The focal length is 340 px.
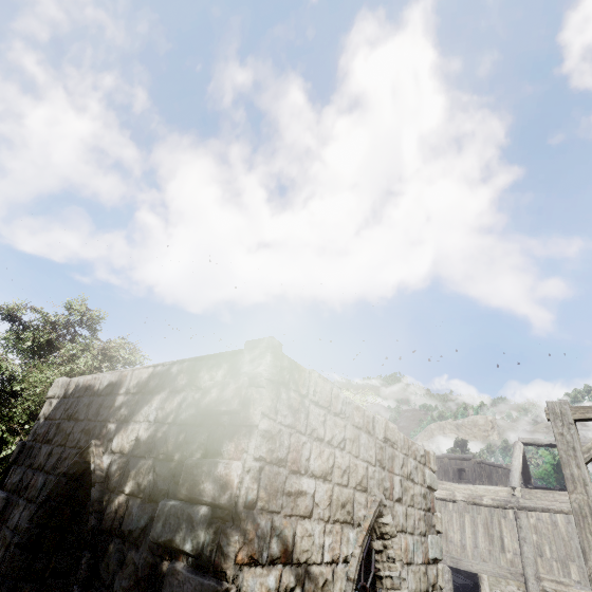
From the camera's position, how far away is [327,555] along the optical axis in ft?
12.5

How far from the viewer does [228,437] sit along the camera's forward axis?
343cm

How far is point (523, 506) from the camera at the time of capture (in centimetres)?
1433

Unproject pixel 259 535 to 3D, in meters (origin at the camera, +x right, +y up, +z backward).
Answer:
(-0.35, -2.25, -3.05)

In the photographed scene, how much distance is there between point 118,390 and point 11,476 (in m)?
3.10

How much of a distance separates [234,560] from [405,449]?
452cm

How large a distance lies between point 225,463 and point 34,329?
10905 millimetres

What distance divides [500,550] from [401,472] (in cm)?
1268

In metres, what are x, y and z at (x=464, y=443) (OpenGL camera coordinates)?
(39.50, -35.72, -80.61)

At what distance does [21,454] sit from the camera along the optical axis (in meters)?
6.10

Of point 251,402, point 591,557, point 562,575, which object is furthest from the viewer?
point 562,575

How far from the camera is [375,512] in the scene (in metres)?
4.91

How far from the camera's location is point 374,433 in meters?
5.49

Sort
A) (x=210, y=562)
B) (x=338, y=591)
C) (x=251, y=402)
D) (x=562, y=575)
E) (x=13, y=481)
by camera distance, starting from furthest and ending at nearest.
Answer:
(x=562, y=575), (x=13, y=481), (x=338, y=591), (x=251, y=402), (x=210, y=562)

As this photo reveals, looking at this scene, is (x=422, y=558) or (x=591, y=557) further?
(x=422, y=558)

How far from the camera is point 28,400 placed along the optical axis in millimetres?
9127

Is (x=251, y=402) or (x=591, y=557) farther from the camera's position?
(x=591, y=557)

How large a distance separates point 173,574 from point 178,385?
2.04m

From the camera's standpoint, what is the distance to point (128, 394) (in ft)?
16.4

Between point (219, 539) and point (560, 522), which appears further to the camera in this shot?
point (560, 522)

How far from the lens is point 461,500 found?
15592 mm

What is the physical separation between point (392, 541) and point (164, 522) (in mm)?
3692

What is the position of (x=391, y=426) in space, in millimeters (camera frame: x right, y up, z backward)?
(1703, -2422, -6103)
